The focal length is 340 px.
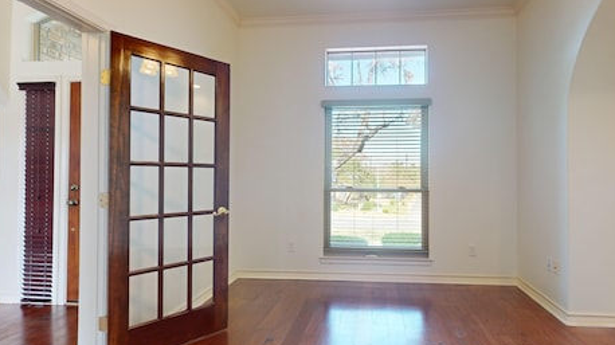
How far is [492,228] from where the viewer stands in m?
3.71

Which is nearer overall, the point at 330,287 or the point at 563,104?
the point at 563,104

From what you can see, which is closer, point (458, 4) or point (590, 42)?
point (590, 42)

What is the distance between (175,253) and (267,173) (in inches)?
69.9

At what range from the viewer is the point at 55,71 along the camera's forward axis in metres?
3.68

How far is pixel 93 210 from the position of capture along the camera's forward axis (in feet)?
7.67

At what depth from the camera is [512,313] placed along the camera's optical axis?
288 centimetres

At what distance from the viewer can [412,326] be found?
2730 millimetres

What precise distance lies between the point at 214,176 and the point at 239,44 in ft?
7.18

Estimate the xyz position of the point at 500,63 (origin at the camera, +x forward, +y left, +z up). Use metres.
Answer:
(3.70, -2.25, 1.27)

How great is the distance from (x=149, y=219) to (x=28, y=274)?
2045mm

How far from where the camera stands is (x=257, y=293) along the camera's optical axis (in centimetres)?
373

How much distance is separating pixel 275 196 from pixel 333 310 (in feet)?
5.30

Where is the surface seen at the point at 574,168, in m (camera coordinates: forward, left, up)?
(2.58, -2.24, 0.03)

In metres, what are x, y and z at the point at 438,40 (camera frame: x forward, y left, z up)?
(3.85, -1.56, 1.55)

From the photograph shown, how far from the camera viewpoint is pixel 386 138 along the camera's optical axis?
4003mm

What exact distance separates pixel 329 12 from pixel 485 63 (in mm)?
1915

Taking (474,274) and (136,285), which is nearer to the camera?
(136,285)

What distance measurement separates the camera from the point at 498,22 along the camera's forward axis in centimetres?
369

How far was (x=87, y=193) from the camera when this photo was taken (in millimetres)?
2344

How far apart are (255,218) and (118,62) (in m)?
2.40
